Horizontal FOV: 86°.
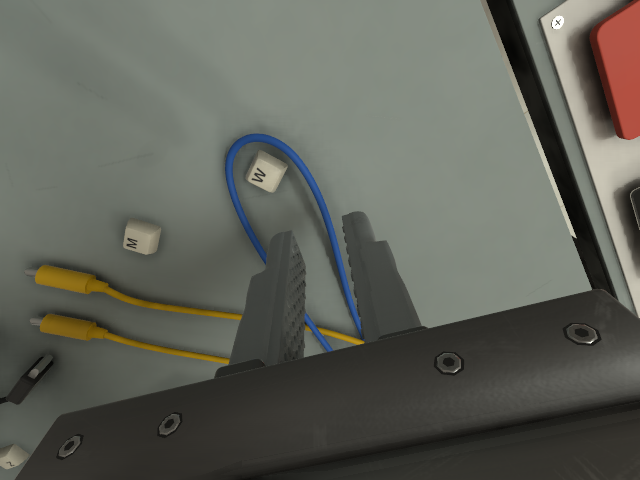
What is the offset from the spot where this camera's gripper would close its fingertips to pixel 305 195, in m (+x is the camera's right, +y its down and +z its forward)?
(-0.010, -0.026, 0.042)

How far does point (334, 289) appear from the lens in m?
0.223

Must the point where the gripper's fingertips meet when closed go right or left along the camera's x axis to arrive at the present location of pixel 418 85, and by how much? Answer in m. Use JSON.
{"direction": "right", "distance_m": 0.048}

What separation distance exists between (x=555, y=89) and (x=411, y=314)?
159 mm

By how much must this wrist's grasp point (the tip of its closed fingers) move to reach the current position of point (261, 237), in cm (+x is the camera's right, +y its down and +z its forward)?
(-3.6, -0.2, 5.3)

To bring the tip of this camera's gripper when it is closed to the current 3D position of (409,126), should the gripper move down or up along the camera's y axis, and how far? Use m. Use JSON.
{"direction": "up", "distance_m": 0.060}

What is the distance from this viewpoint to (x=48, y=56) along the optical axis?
16.3 cm

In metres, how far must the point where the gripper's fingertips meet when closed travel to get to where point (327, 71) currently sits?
0.084

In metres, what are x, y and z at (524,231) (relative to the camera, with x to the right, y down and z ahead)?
(0.123, -0.005, 0.206)

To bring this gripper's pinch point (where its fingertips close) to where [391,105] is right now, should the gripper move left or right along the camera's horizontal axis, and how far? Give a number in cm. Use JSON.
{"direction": "right", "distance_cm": 3.5}

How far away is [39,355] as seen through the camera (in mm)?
245

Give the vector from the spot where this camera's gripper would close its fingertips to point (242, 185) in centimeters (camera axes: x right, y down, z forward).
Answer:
(-4.5, -3.1, 3.9)

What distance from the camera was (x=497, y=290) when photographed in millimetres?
225

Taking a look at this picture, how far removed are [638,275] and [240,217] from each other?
252 millimetres

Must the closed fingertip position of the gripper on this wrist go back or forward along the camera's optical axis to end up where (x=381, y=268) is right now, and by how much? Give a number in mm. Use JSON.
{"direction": "back", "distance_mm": 48}

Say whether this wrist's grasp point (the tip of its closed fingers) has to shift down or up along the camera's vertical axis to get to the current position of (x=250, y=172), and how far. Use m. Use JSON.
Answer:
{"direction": "up", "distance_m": 0.036}

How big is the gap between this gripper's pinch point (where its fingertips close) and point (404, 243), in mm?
75

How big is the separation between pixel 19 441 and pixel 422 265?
1.170 feet

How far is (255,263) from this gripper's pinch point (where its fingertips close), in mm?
75

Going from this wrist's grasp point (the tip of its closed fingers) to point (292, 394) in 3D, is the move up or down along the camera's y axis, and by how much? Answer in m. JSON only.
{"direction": "down", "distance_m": 0.026}
